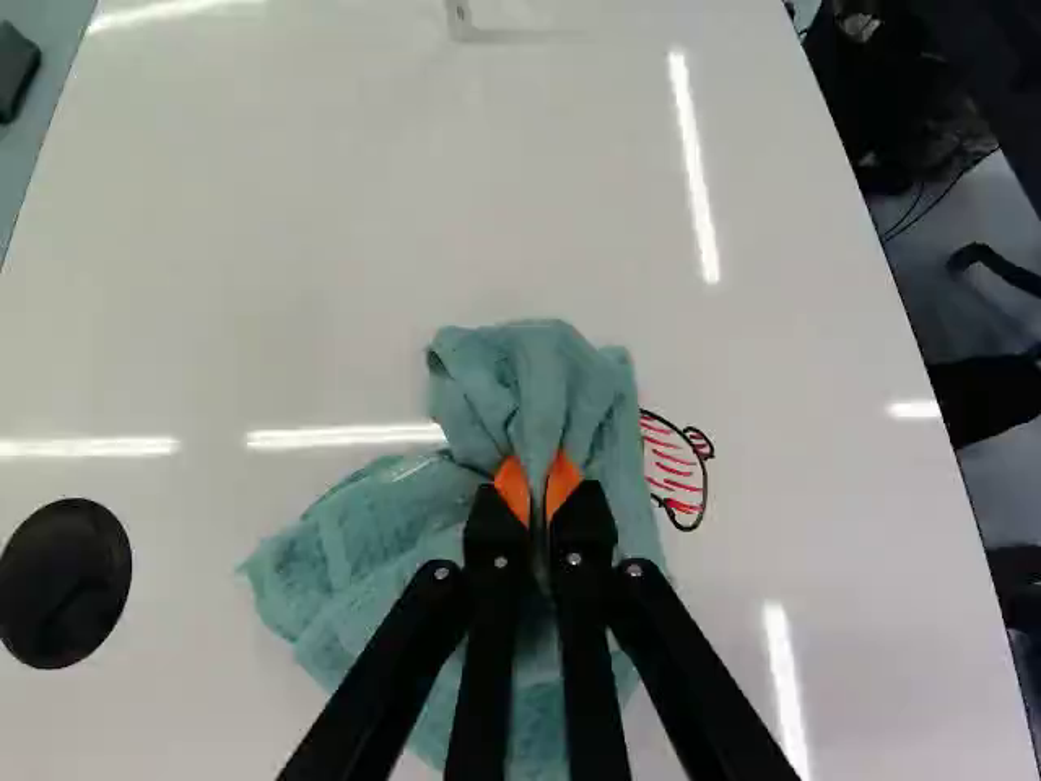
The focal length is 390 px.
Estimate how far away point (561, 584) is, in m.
0.119
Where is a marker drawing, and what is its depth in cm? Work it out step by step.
Pixel: (675, 469)
Edges: (676, 428), (676, 529)
Size in the image = 529 - 428 = 101 px
Actual size ≈ 5.4 cm
Depth = focal length * actual size / size in the image = 390 * 5.4 / 101 = 20.9 cm
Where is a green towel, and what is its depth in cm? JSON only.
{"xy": [524, 389], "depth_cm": 19.3}
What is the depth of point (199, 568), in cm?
19.8
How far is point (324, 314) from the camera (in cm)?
23.5
